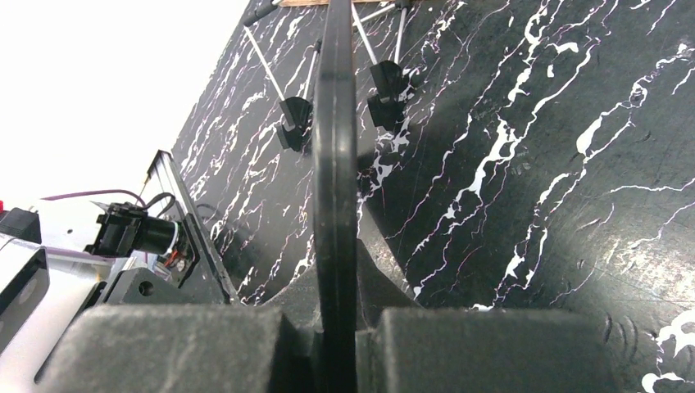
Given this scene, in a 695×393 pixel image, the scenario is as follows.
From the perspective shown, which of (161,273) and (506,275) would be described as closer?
(506,275)

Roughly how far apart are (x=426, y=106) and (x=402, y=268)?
0.16 m

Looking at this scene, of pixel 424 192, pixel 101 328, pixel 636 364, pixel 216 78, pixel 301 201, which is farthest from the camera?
pixel 216 78

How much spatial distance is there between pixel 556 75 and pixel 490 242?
13.6 centimetres

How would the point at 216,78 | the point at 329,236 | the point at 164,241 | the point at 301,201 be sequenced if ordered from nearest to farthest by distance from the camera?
the point at 329,236, the point at 301,201, the point at 164,241, the point at 216,78

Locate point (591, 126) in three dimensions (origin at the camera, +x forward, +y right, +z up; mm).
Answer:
(240, 166, 50)

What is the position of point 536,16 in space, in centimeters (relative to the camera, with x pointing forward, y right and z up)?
(29.1, 15.6, 15.2)

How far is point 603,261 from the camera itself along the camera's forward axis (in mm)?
213

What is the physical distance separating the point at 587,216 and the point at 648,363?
0.09 metres

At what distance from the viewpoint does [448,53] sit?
0.34 metres

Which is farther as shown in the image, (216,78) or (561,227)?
(216,78)

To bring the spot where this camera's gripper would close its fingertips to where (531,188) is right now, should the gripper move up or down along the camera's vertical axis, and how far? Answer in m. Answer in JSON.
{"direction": "up", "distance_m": 0.026}

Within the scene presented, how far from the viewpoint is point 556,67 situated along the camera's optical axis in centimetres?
26.8

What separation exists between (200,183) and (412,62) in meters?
0.46

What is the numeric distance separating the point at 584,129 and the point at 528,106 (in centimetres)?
4.7

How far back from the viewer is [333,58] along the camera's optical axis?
0.07 metres

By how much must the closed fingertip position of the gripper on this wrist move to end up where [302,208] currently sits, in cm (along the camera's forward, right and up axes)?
(27.5, -4.6, 0.8)

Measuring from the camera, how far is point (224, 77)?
726mm

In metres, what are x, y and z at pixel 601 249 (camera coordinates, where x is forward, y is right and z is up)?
(0.215, 0.156, -0.030)

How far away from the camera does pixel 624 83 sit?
0.767ft

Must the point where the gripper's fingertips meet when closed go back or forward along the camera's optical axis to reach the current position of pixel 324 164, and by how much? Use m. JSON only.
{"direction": "back", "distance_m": 0.091}

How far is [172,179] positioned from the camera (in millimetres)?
747

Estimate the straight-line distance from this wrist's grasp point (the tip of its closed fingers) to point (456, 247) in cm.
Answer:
16.1

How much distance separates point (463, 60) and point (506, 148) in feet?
0.34

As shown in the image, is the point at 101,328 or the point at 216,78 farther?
the point at 216,78

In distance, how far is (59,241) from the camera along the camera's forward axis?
468 millimetres

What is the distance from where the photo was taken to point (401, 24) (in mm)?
399
